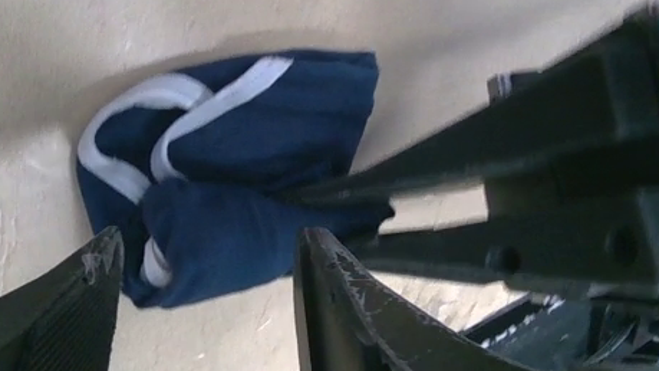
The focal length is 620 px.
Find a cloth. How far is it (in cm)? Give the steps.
Pixel: (233, 130)
Edges: (212, 63), (268, 281)
Size in the image = √((268 − 212)² + (281 − 63)²) = 225 px
True size ≈ 7.1 cm
Depth = focal length × true size ÷ size in the image = 620 × 7.1 ÷ 225 = 19.6 cm
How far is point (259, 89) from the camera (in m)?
0.20
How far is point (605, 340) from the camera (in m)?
0.43
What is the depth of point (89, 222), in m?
0.20
